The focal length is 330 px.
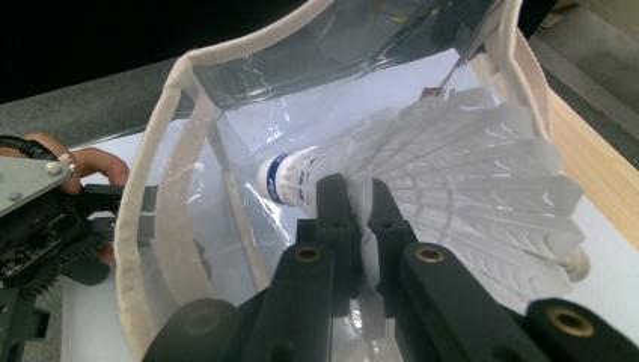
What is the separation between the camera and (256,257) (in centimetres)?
28.9

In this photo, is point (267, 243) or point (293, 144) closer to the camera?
point (267, 243)

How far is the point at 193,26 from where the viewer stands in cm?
120.8

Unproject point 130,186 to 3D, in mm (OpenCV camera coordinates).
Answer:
(-84, 3, 145)

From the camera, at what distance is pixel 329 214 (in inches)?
3.41

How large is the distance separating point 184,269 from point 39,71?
1379 mm

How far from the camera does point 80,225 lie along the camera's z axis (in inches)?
7.68

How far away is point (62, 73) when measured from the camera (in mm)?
1172

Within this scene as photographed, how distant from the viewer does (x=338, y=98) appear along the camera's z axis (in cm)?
39.8

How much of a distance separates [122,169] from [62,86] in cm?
132.8

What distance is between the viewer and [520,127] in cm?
14.5

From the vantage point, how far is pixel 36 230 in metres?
0.179

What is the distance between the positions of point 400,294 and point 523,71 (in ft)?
0.668

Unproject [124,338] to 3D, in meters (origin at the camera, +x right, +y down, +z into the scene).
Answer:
(-0.157, 0.128, 0.263)

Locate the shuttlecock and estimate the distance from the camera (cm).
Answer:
(452, 174), 16.1 cm

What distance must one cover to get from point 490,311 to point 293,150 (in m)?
0.313

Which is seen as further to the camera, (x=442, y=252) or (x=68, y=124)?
(x=68, y=124)

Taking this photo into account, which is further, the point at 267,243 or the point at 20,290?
the point at 267,243
